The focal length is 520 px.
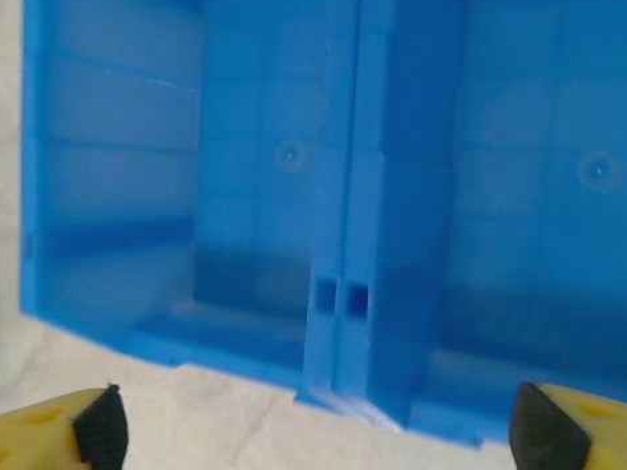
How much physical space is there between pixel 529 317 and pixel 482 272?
0.096 feet

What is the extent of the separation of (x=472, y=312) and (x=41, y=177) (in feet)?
0.68

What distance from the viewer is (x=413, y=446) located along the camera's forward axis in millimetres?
278

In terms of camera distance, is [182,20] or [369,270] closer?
[369,270]

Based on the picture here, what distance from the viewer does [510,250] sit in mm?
246

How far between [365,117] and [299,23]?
0.14 meters

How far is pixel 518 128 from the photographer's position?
239 mm

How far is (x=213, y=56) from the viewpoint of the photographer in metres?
0.30

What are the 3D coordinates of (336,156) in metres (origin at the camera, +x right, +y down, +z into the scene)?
(0.007, -0.024, 0.161)

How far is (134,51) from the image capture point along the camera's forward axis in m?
0.26

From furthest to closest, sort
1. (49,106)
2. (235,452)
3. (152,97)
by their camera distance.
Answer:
(235,452) → (152,97) → (49,106)

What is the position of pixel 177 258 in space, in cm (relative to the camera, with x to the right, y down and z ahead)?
(-8.1, 1.4, 30.9)

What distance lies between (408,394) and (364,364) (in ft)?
0.20

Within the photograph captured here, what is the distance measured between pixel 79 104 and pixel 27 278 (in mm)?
81

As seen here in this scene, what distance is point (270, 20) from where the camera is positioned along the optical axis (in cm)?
28.3

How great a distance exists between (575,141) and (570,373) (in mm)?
106

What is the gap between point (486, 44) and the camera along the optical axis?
0.790ft

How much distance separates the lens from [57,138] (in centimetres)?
22.5

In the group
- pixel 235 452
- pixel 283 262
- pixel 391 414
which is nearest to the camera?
pixel 391 414

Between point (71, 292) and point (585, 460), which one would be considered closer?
point (585, 460)

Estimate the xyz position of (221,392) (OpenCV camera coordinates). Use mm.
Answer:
(-57, 98, 327)

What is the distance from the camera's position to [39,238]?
22.3cm

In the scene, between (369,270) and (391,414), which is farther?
(391,414)
